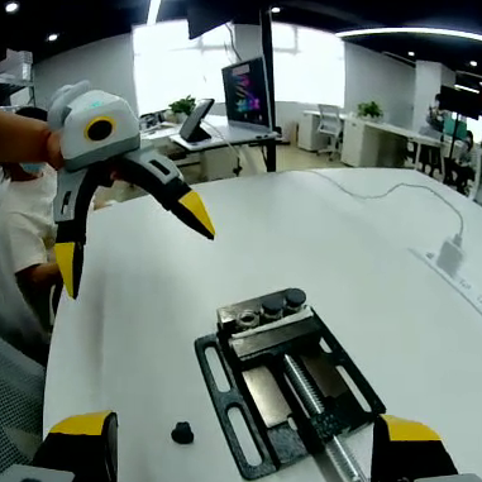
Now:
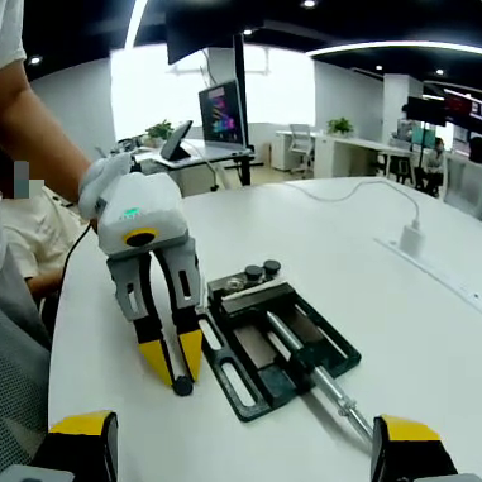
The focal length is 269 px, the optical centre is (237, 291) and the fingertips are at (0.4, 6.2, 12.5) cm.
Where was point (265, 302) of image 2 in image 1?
[283, 344]
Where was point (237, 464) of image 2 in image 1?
out of view
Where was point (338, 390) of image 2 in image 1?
[354, 465]
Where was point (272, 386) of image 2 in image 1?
[281, 450]
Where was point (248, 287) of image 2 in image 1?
[264, 323]
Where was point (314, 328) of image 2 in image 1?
[337, 376]
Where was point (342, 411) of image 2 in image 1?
out of view
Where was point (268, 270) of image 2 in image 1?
[290, 302]
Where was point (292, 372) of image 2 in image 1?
[306, 435]
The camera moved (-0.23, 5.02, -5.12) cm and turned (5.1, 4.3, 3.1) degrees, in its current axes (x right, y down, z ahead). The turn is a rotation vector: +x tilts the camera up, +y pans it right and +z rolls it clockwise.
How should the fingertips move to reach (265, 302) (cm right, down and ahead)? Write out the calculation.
In image 1: (283, 344)
Lens distortion: small
Without the rotation = (283, 344) rotated by (-5.1, -4.3, -3.1) degrees = (267, 367)
Disparity in y = 367 − 302 = 65 px
Pixels from centre = 367 − 291 = 76 px
Depth = (focal length × move down − pixels from centre × move ahead) / disparity = (269 × 5.02 − 76 × (-5.12)) / 65 = (1350.38 − (-389.12)) / 65 = 1739.5 / 65 = 26.8 cm
Right of the camera = (x − centre x) × depth / focal length = (265 − 237) × 26.8 / 269 = 2.8 cm
Down from the camera = (y − centre y) × depth / focal length = (302 − 291) × 26.8 / 269 = 1.1 cm
From the fingertips = (right, down, depth) − fingertips = (2.8, 1.1, 26.8) − (0.4, 6.2, 12.5) = (2.4, -5.1, 14.3) cm
Between the fingers? no
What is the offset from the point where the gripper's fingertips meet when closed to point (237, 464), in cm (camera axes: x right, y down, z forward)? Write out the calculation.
In image 1: out of view, so can't triangulate
Depth ≈ 17.8 cm
Right of the camera ≈ 0.0 cm
Down from the camera ≈ 13.5 cm
From the fingertips = (right, down, depth) − fingertips = (0.0, 13.5, 17.8) − (0.4, 6.2, 12.5) = (-0.4, 7.3, 5.3) cm
Between the fingers? no
